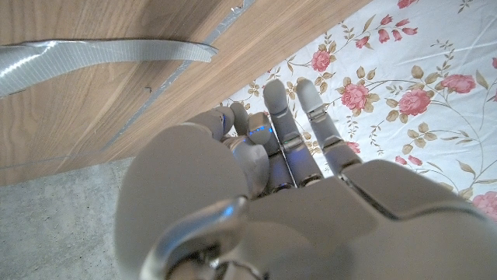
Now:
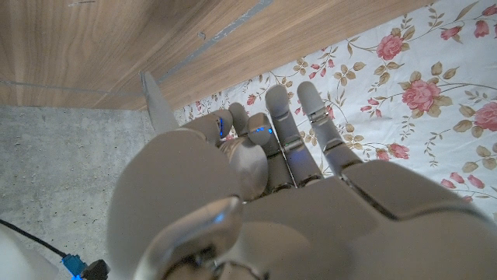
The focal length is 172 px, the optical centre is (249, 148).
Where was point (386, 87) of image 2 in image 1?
[327, 94]
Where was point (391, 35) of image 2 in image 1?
[319, 50]
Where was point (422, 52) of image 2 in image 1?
[347, 60]
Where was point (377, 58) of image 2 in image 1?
[314, 71]
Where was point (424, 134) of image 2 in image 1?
[366, 128]
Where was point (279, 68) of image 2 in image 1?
[235, 94]
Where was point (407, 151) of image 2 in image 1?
[357, 146]
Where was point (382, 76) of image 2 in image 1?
[321, 86]
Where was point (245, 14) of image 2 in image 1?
[182, 64]
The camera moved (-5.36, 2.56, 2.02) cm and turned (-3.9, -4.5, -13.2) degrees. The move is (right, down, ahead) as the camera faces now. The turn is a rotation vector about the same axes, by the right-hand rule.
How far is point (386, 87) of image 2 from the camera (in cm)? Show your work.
Same point in image 1: (327, 94)
Lens distortion: small, but non-square pixels can throw off triangulation
Estimated depth ≈ 38.6 cm
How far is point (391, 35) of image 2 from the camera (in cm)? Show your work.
Same point in image 1: (319, 50)
Lens distortion: small, but non-square pixels can throw off triangulation
Estimated depth ≈ 37.6 cm
